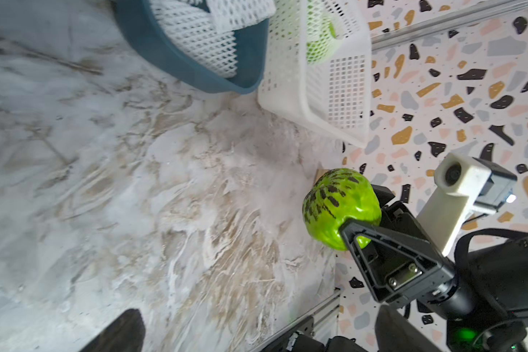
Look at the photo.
Prompt: Say how the jaws should travel, in their own frame, to arrive at the dark blue tub near column 140, row 27. Tell me briefly.
Response: Travel 10.1 cm to the left, 10.4 cm up and 17.6 cm forward.

Prompt: Can you tell me the distance from the gripper's fingers to the smooth green fruit near column 342, row 197? Tell me briefly.
Response: About 13.8 cm straight-line.

